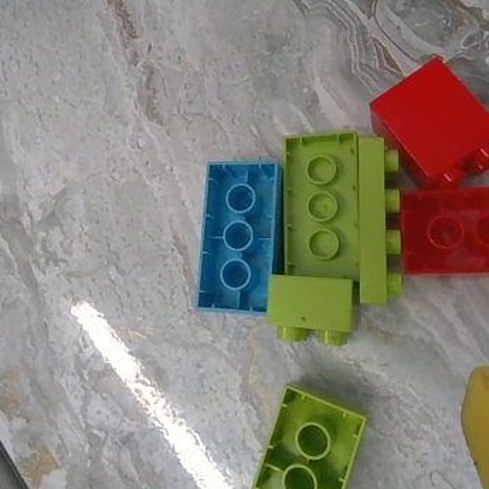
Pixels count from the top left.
the red lego located at <445, 135> side-to-side offset (m) = 0.090 right
the blue brick located at <240, 230> side-to-side offset (m) = 0.015 right
the long lime green brick located at <316, 435> side-to-side offset (m) = 0.043 right
vertical aim offset for the long lime green brick located at <316, 435>, gripper frame (m) = 0.104 down
